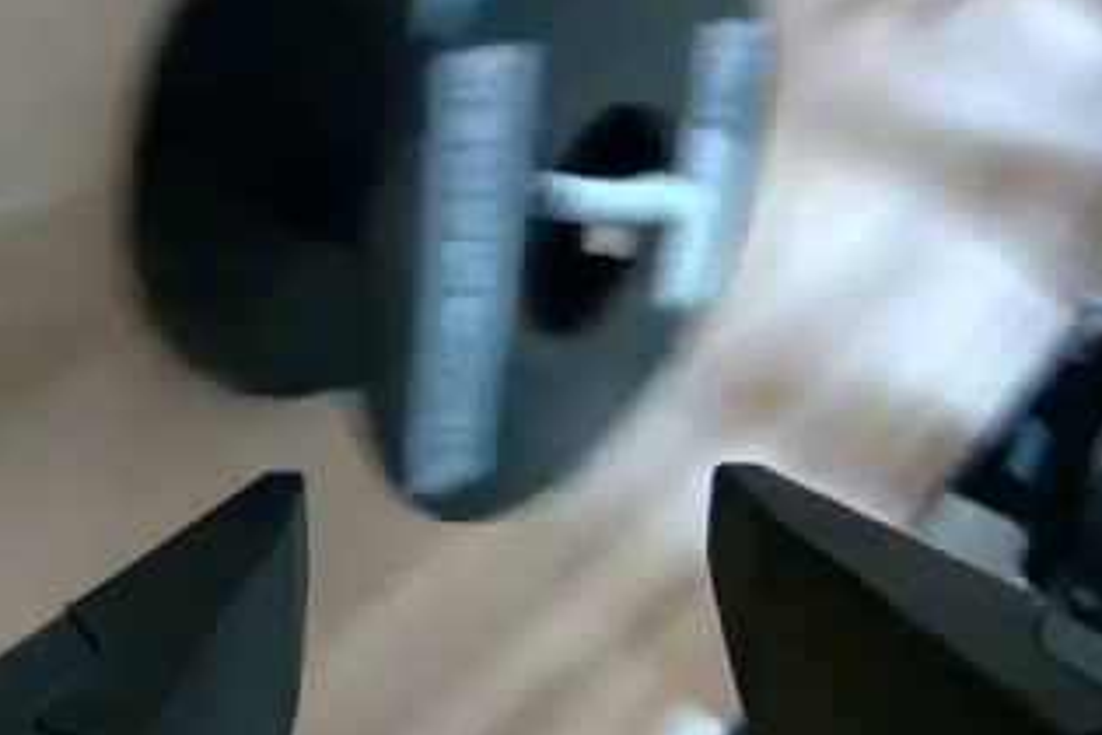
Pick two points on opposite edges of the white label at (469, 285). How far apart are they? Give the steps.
True size ≈ 4.3 cm
Endpoints: (456, 487), (485, 46)
Size in the image = √((485 − 456)² + (487 − 46)²) = 442 px
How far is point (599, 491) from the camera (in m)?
0.231
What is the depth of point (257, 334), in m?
0.135
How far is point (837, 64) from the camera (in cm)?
23.3
